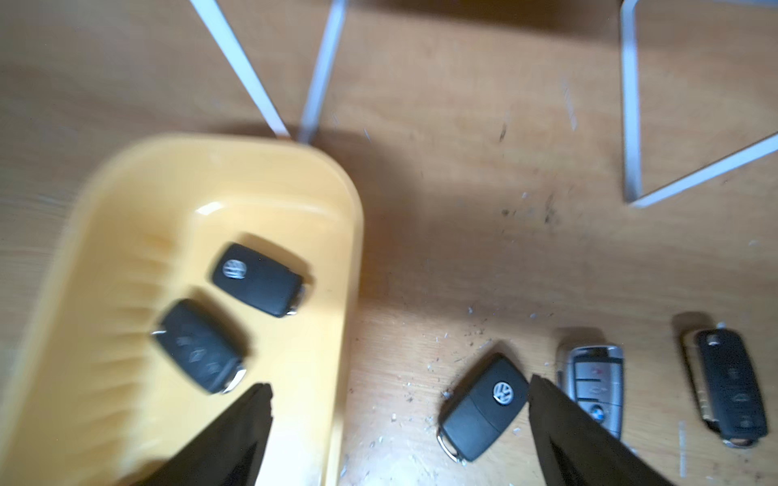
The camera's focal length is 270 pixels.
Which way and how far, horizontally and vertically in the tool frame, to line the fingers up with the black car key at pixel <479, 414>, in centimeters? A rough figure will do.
right 5cm; down 8cm
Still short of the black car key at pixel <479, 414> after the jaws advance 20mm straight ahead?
yes
